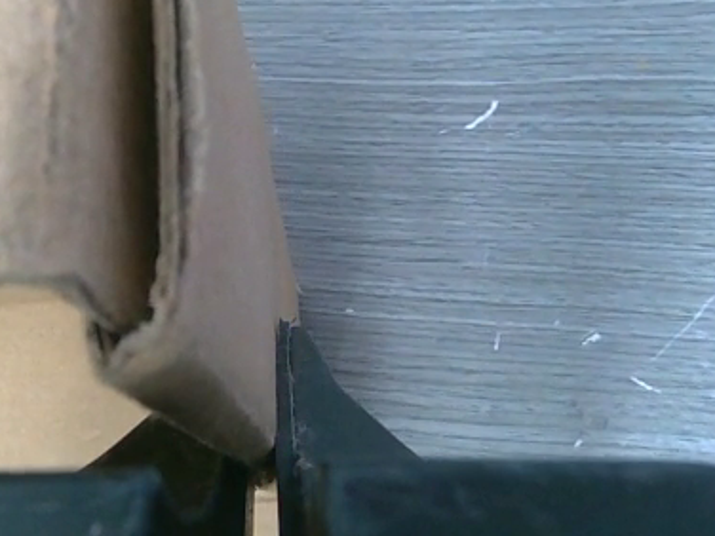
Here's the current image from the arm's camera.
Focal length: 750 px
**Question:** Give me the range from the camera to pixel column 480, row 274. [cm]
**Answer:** ~22.4 cm

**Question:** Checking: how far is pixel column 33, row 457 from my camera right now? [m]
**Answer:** ~0.215 m

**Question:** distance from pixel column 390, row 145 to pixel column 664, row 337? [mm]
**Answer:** ~95 mm

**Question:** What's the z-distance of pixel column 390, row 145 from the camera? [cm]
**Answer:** ~23.3 cm

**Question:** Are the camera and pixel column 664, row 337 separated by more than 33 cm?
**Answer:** no

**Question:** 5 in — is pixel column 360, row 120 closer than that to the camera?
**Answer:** no

